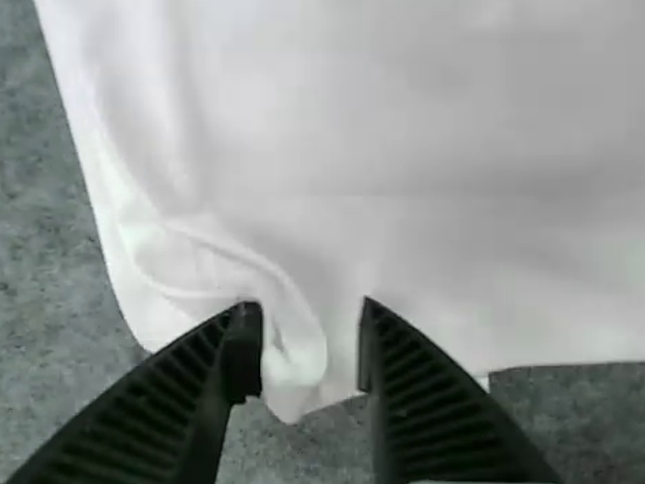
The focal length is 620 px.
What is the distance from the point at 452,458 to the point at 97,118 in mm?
86

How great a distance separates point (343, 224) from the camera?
5.18 inches

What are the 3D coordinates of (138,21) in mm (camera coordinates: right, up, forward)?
(-33, 40, 110)

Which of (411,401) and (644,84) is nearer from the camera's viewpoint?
(411,401)

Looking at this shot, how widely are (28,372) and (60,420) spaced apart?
1.7 centimetres

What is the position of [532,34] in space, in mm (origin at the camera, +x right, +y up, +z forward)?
(38, 38, 116)

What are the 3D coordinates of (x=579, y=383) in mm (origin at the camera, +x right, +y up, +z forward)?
(63, -35, 161)

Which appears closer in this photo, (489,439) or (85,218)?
(489,439)

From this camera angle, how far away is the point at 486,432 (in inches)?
3.60

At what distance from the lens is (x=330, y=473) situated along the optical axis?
0.568 feet

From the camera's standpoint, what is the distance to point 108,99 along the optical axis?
0.116 m

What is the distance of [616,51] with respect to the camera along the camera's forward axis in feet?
0.387

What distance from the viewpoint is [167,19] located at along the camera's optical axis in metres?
0.110

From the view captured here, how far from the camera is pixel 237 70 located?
115 mm

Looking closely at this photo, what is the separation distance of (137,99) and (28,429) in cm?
9.5

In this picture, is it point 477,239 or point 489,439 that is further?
point 477,239

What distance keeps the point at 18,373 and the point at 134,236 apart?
2.06 inches

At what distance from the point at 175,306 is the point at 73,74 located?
53 mm

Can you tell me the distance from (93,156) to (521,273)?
9.3 centimetres

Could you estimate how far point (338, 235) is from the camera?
5.21 inches

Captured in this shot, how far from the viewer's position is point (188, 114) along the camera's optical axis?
0.388 feet
